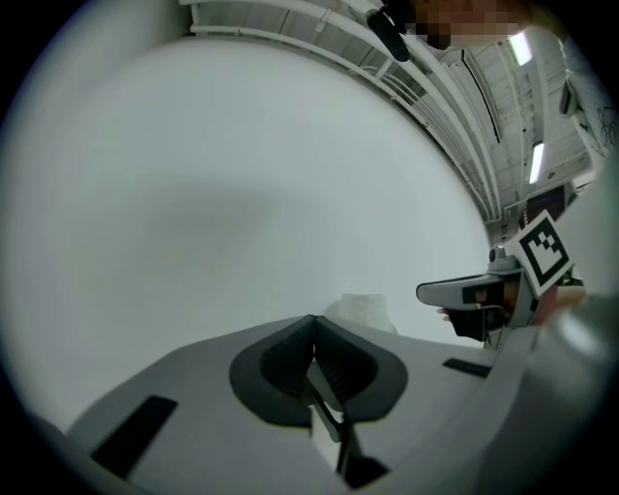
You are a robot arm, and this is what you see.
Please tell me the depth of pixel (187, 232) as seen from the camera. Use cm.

15.2 centimeters.

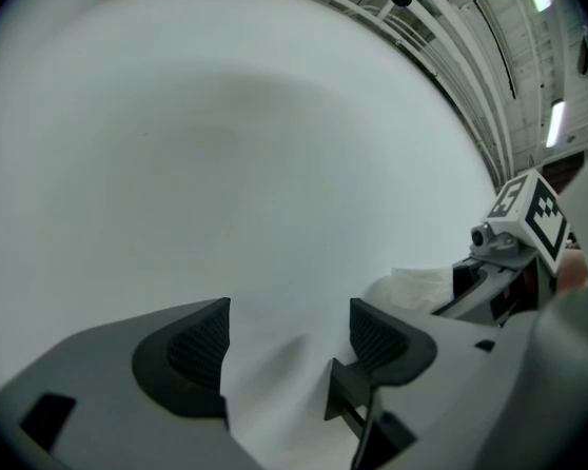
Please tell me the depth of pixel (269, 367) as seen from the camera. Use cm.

11.1 centimeters.

